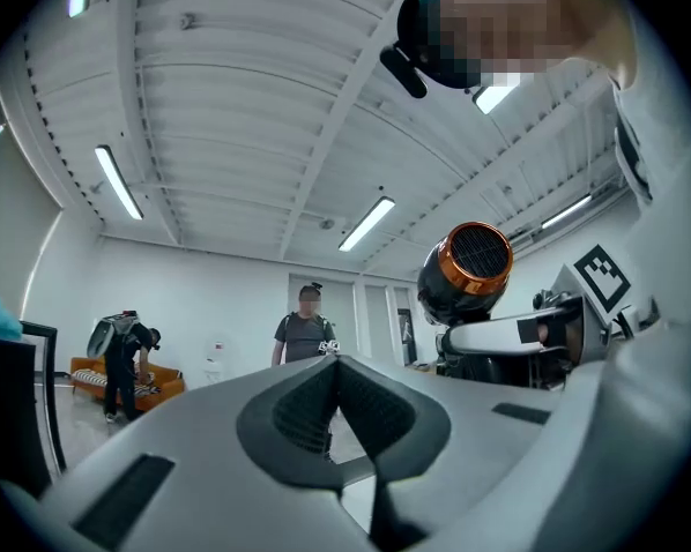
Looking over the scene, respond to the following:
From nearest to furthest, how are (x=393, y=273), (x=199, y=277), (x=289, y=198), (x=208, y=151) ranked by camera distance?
1. (x=208, y=151)
2. (x=289, y=198)
3. (x=199, y=277)
4. (x=393, y=273)

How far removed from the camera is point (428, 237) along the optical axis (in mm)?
3166

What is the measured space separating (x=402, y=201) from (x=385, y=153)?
2.745 feet

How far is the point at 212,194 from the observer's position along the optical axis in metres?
1.770

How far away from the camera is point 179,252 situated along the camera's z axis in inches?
92.66

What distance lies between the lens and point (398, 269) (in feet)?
14.929

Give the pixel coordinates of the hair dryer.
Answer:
[466,275]

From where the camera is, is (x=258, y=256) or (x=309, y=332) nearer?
(x=309, y=332)

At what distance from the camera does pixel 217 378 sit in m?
1.886

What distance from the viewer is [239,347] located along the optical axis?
8.067 ft

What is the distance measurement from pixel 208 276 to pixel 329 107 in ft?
9.946

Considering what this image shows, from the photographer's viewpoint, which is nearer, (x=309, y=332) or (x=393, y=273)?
(x=309, y=332)

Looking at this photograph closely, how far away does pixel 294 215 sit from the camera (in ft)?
7.011

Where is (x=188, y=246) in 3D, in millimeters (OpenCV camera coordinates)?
(-2731, -501, 2376)

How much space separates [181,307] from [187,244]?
1.113 m

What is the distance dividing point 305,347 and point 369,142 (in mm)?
1997

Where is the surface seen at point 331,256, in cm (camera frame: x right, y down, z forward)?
(-30.3, -40.2, 363.1)

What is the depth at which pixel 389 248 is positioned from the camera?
3259 mm
